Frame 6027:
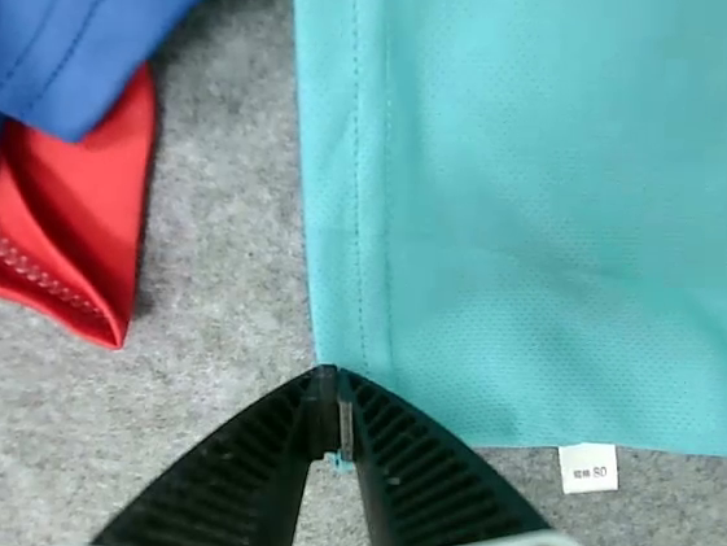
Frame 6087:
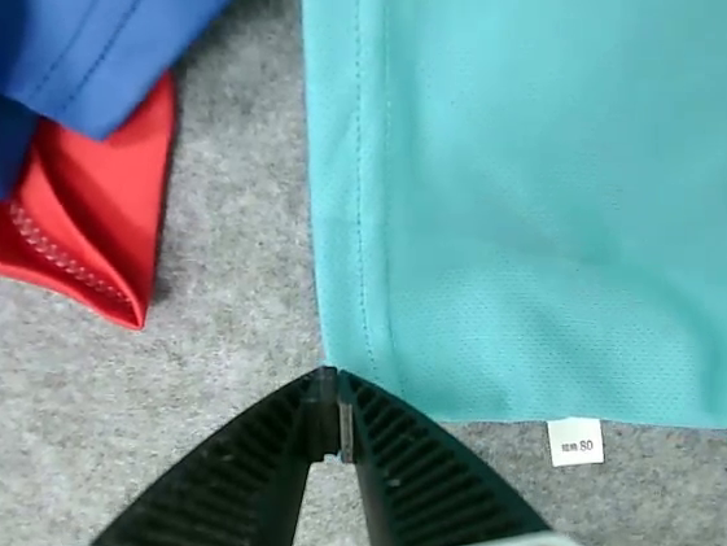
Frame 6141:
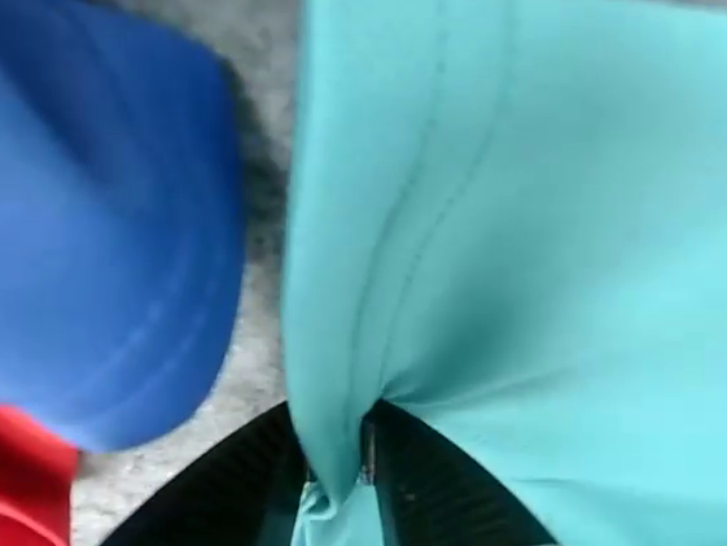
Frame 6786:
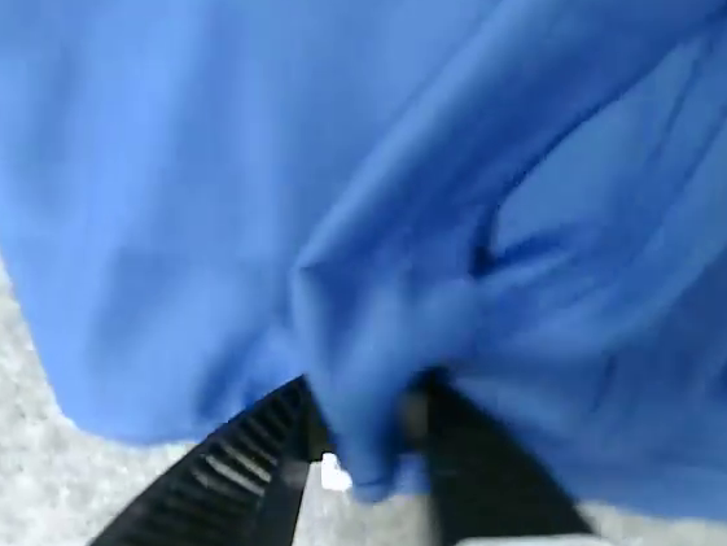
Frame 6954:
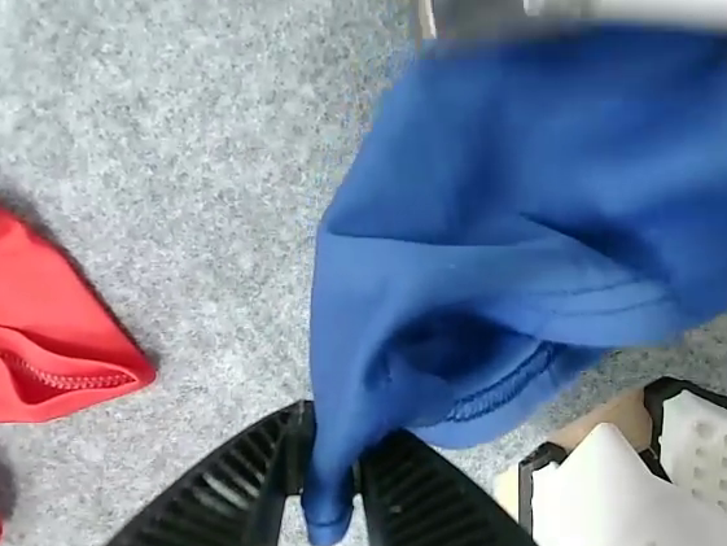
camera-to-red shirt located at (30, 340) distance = 199 millimetres
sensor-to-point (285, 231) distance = 209 millimetres
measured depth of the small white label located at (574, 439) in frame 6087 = 184 millimetres
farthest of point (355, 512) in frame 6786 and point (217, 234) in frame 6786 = point (355, 512) in frame 6786
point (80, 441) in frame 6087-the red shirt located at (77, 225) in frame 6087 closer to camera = the red shirt located at (77, 225) in frame 6087
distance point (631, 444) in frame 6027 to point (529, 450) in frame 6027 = 29 millimetres
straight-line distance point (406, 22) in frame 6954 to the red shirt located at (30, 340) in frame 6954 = 161 millimetres
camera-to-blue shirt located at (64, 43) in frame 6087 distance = 120 millimetres
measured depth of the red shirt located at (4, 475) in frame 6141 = 110 millimetres
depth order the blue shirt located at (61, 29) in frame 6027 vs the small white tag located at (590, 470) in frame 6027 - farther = the small white tag
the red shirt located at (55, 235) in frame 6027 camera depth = 134 millimetres
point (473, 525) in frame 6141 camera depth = 84 millimetres
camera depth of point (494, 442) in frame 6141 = 127 millimetres
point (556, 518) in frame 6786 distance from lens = 84 millimetres
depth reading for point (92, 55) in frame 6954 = 195 millimetres
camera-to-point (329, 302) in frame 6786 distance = 116 millimetres
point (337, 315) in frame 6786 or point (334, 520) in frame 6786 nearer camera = point (337, 315) in frame 6786
